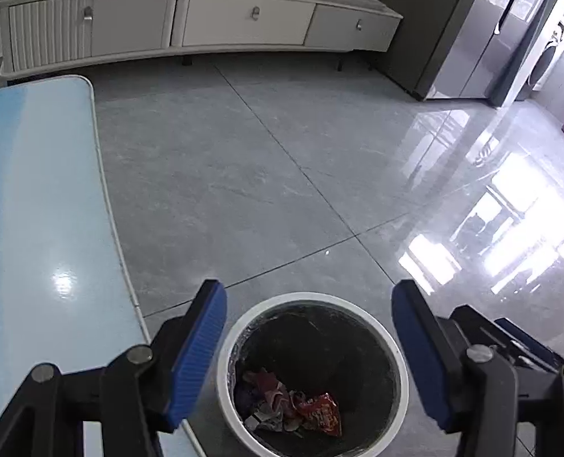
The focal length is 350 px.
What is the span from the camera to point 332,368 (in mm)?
538

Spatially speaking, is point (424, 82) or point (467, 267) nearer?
point (467, 267)

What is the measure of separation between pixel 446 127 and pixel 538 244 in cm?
76.3

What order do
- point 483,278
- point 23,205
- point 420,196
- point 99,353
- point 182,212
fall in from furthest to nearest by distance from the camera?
point 420,196 → point 483,278 → point 182,212 → point 23,205 → point 99,353

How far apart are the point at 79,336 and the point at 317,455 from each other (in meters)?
0.429

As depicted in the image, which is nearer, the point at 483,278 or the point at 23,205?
the point at 23,205

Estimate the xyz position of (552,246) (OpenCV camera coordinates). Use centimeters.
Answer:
(118.4, 11.2, 121.0)

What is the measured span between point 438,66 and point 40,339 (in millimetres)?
1867

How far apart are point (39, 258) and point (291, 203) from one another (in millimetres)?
797

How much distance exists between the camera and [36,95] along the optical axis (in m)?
0.304

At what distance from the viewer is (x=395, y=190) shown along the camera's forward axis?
45.03 inches

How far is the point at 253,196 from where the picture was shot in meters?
0.953

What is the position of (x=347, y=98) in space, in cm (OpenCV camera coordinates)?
(29.4, -58.7, 148.8)

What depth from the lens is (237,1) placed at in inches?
43.12

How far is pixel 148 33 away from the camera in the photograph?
40.30 inches

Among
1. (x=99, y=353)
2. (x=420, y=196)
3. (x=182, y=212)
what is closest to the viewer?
(x=99, y=353)

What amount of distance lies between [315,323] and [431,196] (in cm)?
86.7

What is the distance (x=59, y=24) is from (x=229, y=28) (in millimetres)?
652

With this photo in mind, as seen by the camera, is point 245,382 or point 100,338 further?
point 245,382

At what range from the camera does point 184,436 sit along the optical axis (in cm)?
16.8

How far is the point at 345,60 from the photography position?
1.798 metres

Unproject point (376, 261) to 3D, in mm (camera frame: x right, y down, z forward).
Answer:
(251, 92, 914)

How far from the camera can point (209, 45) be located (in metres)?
1.203
